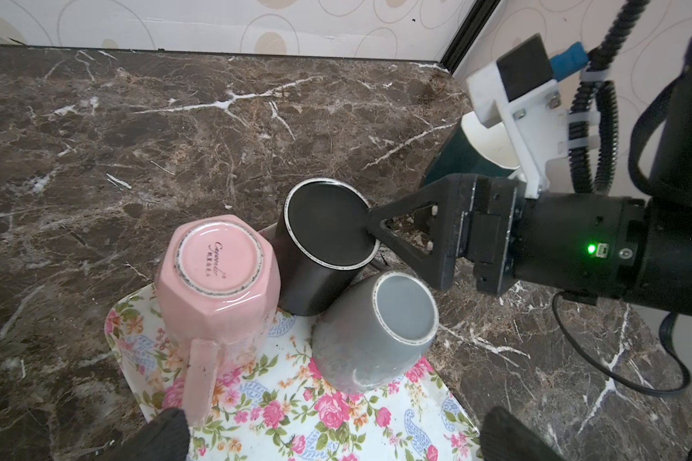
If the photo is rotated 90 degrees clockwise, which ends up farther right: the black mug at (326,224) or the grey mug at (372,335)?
The black mug.
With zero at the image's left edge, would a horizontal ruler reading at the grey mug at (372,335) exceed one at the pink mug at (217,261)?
Yes.
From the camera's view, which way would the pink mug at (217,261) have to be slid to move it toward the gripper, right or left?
Right.
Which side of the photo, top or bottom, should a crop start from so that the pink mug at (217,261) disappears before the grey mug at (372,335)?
Top.
